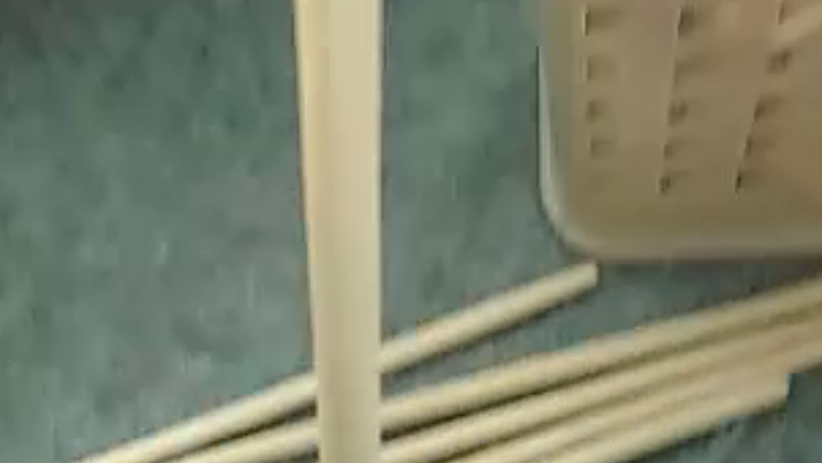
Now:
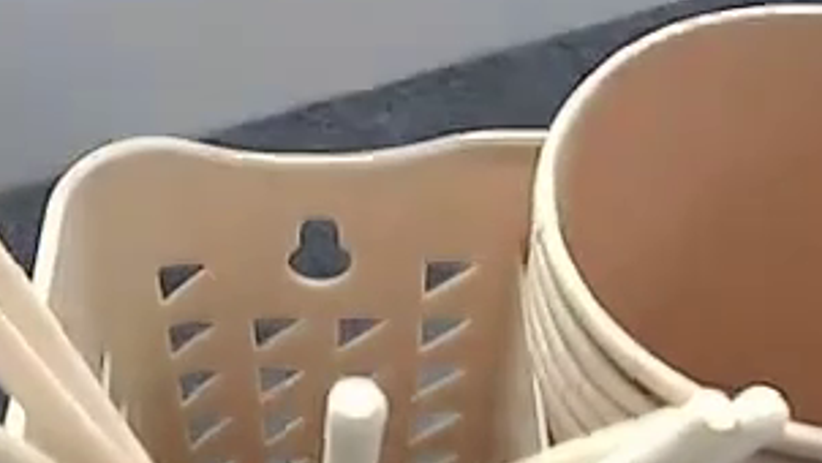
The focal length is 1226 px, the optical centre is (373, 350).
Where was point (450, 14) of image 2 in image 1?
out of view
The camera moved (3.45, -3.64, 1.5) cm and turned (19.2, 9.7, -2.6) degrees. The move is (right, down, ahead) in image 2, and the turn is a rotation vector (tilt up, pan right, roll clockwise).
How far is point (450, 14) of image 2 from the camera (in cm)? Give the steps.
Match in image 1: out of view, so can't triangulate
Depth ≈ 43.1 cm
